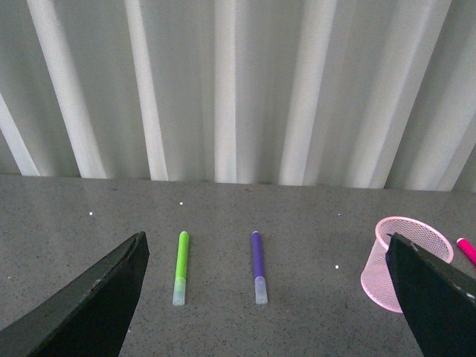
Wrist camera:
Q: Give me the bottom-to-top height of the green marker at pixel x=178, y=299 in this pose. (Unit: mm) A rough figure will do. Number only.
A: 16
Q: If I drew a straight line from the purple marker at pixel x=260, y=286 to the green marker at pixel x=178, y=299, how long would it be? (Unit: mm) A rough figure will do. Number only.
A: 114
